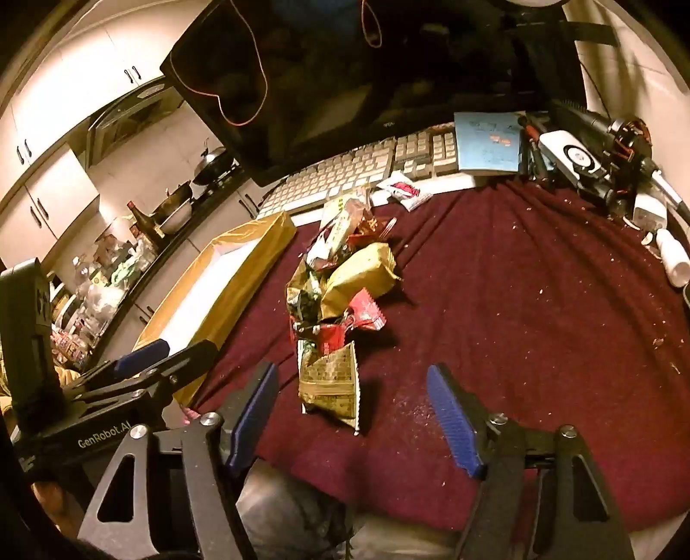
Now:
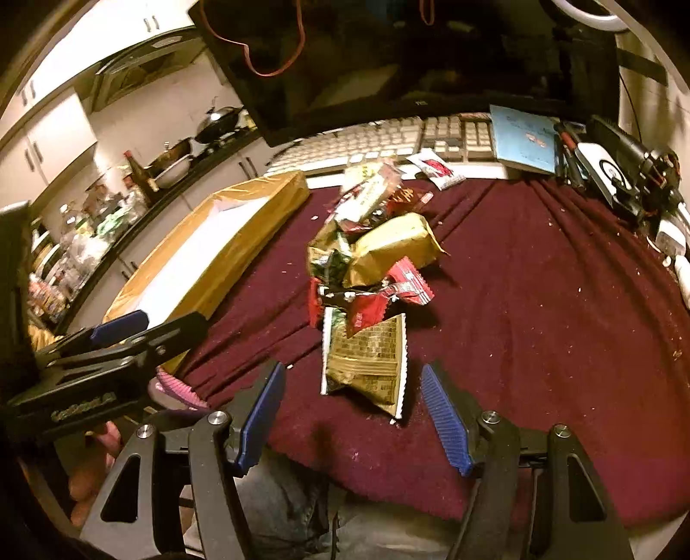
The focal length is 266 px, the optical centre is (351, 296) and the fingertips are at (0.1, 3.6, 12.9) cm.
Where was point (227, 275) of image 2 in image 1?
[227, 318]
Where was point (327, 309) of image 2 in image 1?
[299, 342]
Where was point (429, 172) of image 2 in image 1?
[398, 195]
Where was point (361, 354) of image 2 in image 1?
[319, 378]
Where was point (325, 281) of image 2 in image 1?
[299, 318]
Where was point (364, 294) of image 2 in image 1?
[327, 327]
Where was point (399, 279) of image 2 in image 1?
[357, 309]
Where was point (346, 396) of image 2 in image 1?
[320, 413]
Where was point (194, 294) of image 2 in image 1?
[199, 336]
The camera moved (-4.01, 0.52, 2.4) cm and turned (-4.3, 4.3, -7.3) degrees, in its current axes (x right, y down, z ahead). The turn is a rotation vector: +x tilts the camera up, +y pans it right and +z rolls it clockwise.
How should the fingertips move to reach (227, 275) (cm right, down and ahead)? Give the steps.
Same point in image 1: (227, 318)
Lens distortion: too large to triangulate
Estimated depth ≈ 25.2 cm
Right of the camera ≈ -12.7 cm
Down from the camera ≈ -2.1 cm
Offset = (right, down, depth) - fingertips = (-12.7, -2.1, 25.2) - (0.1, 3.6, 12.9) = (-12.8, -5.7, 12.3) cm
Between the fingers? no
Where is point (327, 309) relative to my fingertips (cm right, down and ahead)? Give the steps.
Same point in image 1: (299, 342)
Lens distortion: small
With the camera's turn undone = (299, 342) rotated by (4.3, -4.3, 7.3) degrees = (274, 314)
Shift in x = 274 - 327 = -53 px
Pixels from centre = 274 - 351 = -77 px
Depth = (focal length * move right - pixels from centre * move ahead) / shift = (266 * (-4.01) - (-77) * 2.4) / (-53) = (-1066.66 - (-184.8)) / (-53) = -881.86 / (-53) = 16.6 cm
Right of the camera = (x - centre x) * depth / focal length = (327 - 351) * 16.6 / 266 = -1.5 cm
Down from the camera = (y - centre y) * depth / focal length = (309 - 296) * 16.6 / 266 = 0.8 cm
Offset = (right, down, depth) - fingertips = (-1.5, 0.8, 16.6) - (0.1, 3.6, 12.9) = (-1.6, -2.8, 3.7) cm
Between the fingers? no
